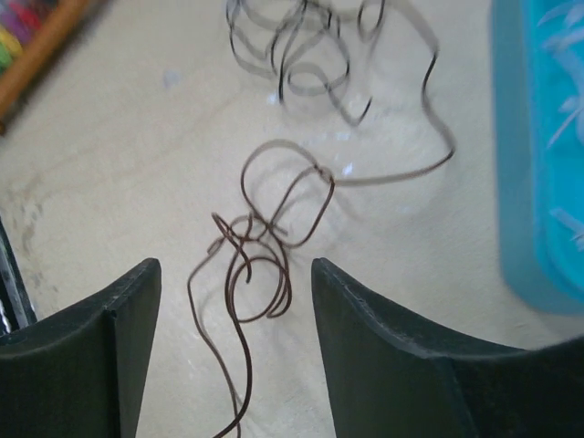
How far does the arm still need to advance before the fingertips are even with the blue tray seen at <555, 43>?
11.6 centimeters
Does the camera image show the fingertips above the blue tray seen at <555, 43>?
no
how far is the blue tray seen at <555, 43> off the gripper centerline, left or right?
right: 16.3 centimeters
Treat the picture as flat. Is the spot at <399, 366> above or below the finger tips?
below
